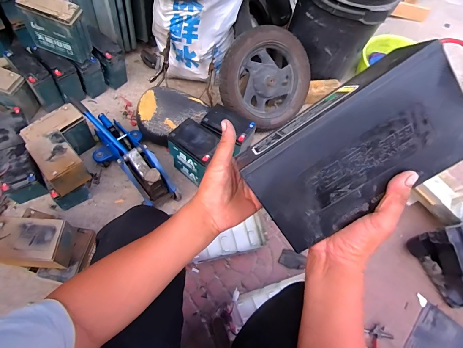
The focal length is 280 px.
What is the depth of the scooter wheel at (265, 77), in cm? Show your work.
Opposite edges: (267, 24), (267, 131)
Physical size ~ 39.9 cm
Size in the image = 131 - 24 = 107 px
Depth = focal length * physical size / size in the image = 280 * 39.9 / 107 = 104.4 cm
